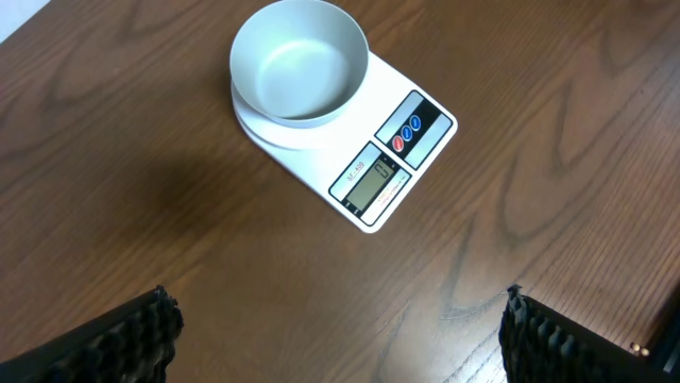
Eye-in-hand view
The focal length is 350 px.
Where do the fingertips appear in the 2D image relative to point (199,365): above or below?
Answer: above
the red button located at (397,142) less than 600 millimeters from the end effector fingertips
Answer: yes
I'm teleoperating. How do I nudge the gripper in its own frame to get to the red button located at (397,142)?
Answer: 56 millimeters to the right / 37 millimeters down / 265 millimeters forward
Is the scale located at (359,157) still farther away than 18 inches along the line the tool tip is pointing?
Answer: no
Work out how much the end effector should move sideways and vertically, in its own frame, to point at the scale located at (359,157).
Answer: 17 millimeters to the right / 49 millimeters down
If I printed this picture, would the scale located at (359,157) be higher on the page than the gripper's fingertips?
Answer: yes
